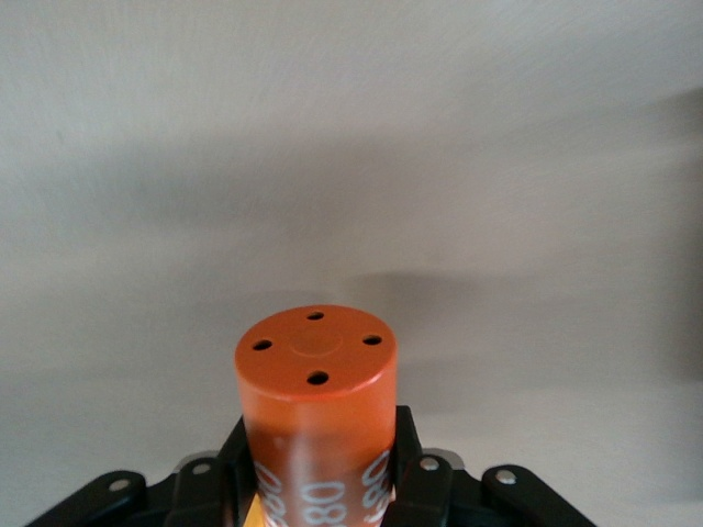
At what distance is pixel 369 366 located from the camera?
115mm

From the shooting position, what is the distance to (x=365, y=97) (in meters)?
0.141

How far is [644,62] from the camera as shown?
0.131 meters

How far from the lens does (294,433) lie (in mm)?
111

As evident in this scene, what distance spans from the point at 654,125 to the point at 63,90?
0.200 m

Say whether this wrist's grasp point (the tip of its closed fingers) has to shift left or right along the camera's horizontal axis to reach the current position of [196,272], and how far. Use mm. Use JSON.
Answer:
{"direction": "left", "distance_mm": 54}

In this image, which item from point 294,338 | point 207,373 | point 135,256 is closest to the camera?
point 294,338

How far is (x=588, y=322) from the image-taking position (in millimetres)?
167

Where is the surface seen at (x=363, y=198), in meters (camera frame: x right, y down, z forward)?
(0.003, -0.025, 0.154)

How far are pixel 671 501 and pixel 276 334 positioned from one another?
20.8 cm

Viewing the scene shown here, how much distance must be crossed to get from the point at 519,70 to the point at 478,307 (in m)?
0.086

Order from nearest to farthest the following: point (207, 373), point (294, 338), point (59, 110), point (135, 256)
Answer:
point (294, 338) < point (59, 110) < point (135, 256) < point (207, 373)

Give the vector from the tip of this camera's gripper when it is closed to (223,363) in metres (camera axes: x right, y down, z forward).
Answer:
(-0.048, -0.020, 0.023)

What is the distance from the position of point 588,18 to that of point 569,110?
0.086ft

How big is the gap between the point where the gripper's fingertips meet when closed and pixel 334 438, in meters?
0.055

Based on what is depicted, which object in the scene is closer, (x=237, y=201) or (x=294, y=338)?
(x=294, y=338)

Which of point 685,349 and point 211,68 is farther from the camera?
point 685,349

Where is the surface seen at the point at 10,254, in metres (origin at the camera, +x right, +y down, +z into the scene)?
(-0.141, -0.006, 0.173)

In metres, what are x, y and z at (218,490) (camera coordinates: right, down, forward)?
(-0.034, 0.055, 0.105)

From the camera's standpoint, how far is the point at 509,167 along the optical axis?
14.6cm

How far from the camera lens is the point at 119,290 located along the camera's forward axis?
0.176 meters

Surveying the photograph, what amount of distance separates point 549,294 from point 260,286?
0.372 ft

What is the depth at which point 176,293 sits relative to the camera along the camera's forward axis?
17.5cm

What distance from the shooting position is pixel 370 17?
132mm

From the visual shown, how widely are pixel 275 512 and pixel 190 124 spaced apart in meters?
0.131

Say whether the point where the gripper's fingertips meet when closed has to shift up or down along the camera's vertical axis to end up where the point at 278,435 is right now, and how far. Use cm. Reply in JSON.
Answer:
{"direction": "up", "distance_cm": 1.8}
